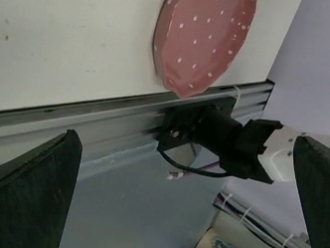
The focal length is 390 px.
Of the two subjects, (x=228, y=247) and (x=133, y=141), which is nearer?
(x=133, y=141)

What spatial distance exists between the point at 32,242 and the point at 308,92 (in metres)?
0.768

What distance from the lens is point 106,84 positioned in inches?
16.41

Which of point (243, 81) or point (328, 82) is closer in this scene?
point (243, 81)

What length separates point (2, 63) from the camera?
1.017ft

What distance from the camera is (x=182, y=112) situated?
1.829 ft

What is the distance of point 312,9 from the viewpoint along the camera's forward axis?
29.97 inches

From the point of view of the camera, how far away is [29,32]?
31.3 centimetres

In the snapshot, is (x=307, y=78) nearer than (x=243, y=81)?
No

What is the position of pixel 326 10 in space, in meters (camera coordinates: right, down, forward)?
(0.327, -0.229, 0.746)

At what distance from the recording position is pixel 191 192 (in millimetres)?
775

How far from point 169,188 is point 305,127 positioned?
1.108 feet

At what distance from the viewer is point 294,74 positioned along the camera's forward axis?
808 millimetres

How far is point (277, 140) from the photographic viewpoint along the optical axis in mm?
510

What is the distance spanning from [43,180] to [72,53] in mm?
254

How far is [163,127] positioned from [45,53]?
0.243 metres

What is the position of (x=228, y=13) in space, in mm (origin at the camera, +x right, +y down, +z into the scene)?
(86, -150, 514)
